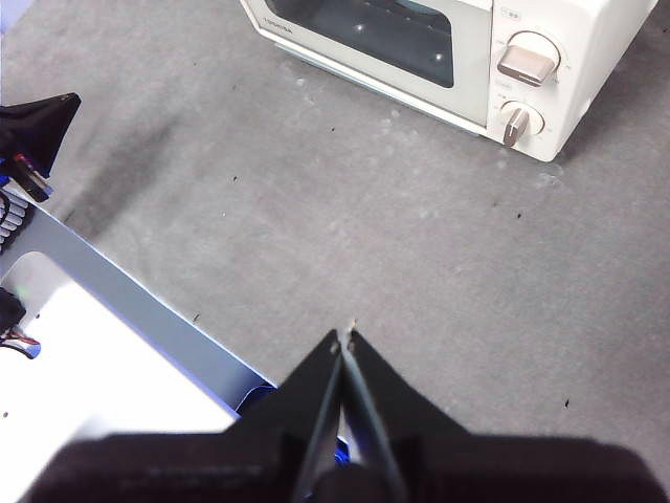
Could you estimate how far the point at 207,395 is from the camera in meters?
0.457 m
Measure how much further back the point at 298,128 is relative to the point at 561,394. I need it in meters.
0.150 m
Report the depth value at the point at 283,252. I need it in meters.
0.487 m
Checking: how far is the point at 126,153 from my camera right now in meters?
0.583 m
